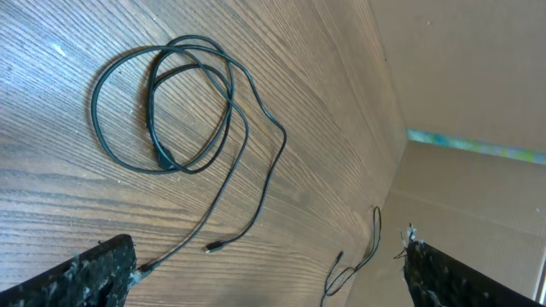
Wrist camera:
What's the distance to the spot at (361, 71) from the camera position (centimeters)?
62.9 cm

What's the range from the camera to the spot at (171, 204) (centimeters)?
33.6 cm

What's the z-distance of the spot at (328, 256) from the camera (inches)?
28.3 in

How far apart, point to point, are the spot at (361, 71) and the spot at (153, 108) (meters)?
0.488 m

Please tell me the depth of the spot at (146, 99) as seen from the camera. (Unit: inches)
11.2 in

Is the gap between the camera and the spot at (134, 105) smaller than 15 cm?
nope

